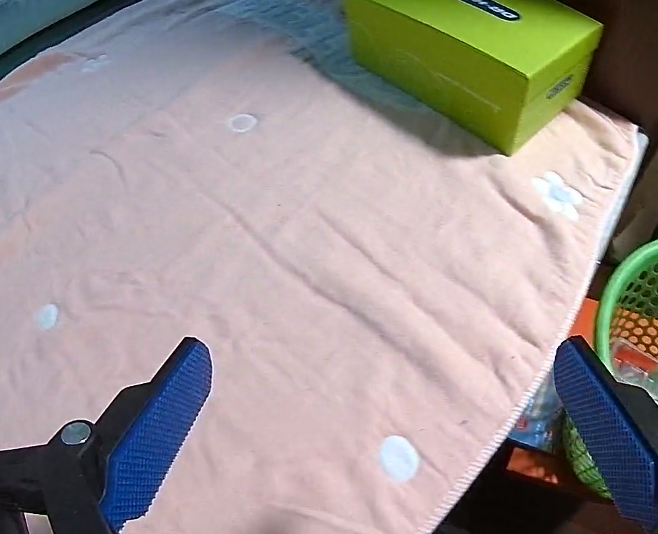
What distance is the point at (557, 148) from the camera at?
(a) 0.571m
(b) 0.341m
b
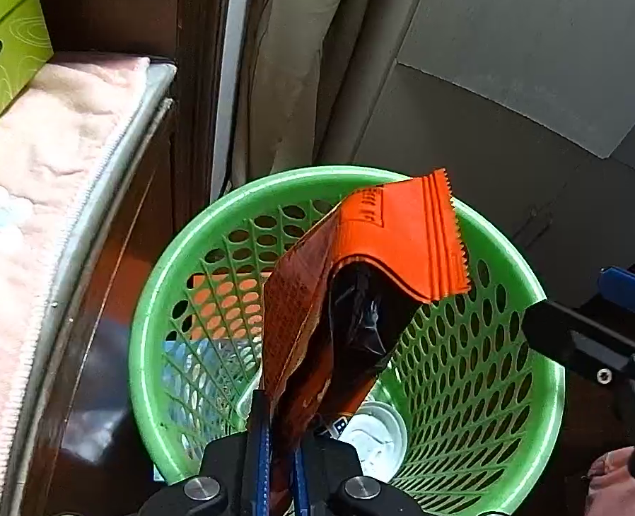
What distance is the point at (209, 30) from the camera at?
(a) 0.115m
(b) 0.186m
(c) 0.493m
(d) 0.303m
d
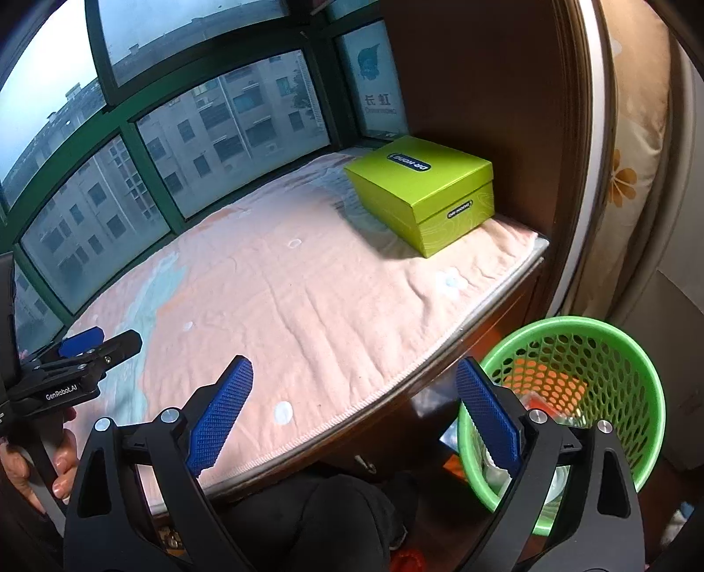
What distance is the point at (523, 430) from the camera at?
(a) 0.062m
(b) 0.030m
a
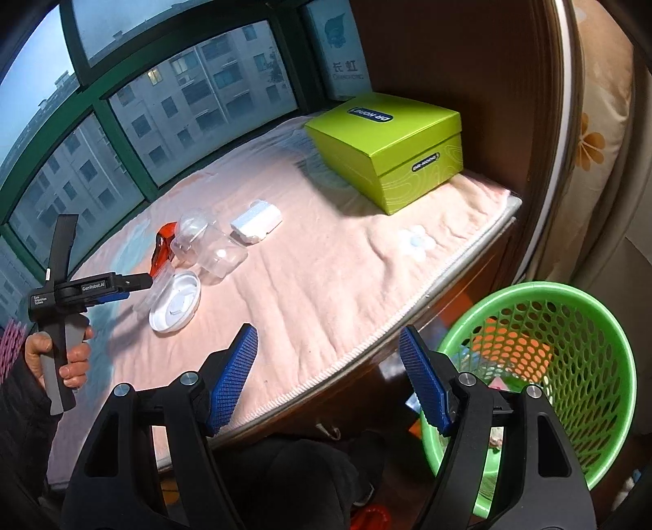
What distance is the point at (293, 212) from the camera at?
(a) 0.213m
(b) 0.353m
b
